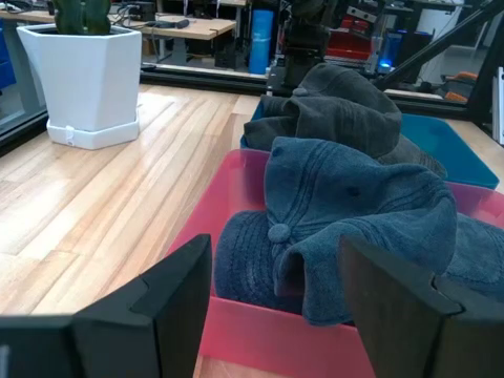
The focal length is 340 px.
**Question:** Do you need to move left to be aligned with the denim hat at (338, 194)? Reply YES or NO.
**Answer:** NO

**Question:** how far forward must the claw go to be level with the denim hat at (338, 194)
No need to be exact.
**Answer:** 142 millimeters

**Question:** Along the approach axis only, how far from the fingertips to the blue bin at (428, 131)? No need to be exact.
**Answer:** 376 millimeters

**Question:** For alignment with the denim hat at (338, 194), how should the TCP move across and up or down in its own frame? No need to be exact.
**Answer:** Right: 58 millimeters / down: 33 millimeters

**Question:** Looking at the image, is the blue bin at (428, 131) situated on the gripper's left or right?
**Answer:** Right

